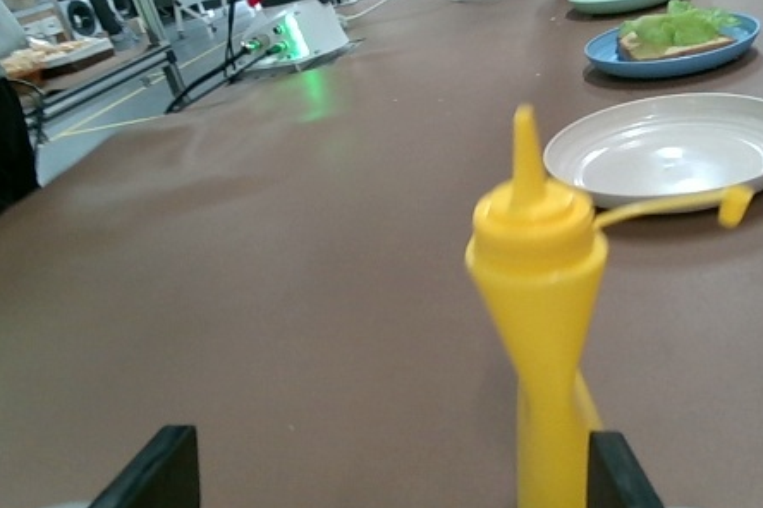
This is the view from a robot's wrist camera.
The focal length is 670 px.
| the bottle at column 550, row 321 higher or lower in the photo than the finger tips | higher |
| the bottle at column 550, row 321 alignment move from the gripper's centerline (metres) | right: 0.045; up: 0.018 |
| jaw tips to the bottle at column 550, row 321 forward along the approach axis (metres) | 0.044 |
